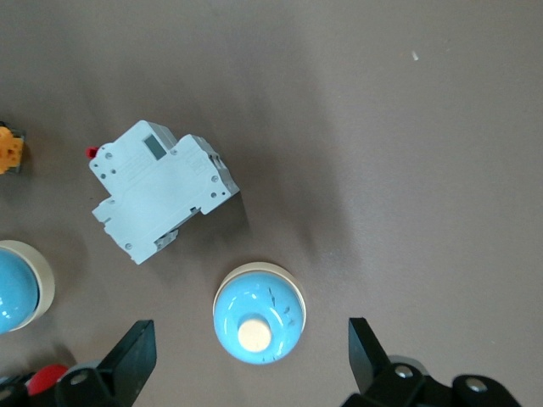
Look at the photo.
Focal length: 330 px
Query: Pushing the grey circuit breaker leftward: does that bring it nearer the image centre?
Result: No
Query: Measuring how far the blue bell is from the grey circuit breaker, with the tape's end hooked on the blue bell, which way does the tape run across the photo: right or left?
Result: Left
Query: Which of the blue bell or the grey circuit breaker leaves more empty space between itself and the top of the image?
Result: The blue bell
